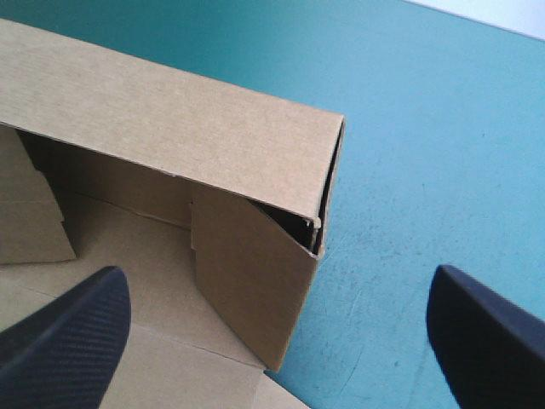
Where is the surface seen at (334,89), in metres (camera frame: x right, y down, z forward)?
(0.069, -0.105, 0.464)

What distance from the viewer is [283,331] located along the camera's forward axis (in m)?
0.28

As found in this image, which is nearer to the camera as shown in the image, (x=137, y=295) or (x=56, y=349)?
(x=56, y=349)

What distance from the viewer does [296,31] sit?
48.6 centimetres

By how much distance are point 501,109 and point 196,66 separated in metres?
0.34

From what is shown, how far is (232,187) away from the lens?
0.19 m

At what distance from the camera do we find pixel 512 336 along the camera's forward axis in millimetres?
83

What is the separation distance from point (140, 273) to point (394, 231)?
0.810 ft

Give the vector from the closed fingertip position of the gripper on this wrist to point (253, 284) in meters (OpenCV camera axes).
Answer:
(-0.013, 0.033, 0.155)

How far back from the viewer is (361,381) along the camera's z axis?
1.221 ft

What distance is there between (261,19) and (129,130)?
0.33 metres

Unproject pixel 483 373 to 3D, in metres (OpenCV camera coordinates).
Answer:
(0.047, 0.042, 0.094)

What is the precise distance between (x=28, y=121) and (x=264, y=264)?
14.3 centimetres

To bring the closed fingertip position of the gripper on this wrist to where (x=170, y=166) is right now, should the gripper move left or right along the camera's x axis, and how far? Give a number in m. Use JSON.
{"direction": "left", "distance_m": 0.048}

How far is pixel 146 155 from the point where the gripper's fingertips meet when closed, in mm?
107

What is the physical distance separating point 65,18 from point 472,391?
0.54 meters

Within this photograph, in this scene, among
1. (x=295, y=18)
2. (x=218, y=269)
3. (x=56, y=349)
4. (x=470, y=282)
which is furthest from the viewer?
(x=295, y=18)

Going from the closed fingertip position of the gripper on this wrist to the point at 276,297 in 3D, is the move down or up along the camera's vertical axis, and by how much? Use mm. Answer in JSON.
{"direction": "down", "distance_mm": 38}

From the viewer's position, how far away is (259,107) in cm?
22.8

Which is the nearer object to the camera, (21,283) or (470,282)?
(470,282)

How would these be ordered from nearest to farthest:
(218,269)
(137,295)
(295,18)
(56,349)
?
(56,349), (218,269), (137,295), (295,18)

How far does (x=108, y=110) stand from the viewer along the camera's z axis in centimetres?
21.5

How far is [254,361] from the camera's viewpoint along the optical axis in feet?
1.23

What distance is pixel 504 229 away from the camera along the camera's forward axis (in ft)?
1.36

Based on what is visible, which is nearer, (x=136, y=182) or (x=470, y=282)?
(x=470, y=282)

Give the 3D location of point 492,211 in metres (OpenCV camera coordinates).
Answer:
(0.220, 0.027, 0.422)

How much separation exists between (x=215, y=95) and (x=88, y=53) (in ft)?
0.26
